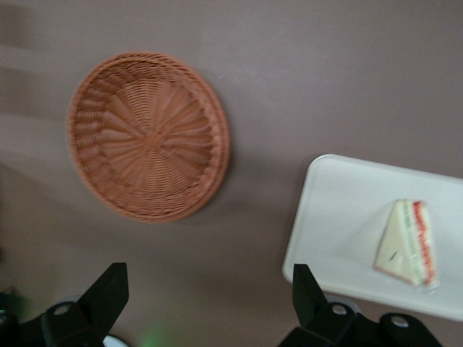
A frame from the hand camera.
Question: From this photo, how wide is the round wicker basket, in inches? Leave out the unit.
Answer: 11.3

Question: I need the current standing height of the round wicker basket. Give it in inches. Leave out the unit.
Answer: 2.4

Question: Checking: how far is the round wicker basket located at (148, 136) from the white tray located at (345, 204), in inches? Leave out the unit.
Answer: 15.2

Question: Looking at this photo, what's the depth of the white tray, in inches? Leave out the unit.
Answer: 20.3

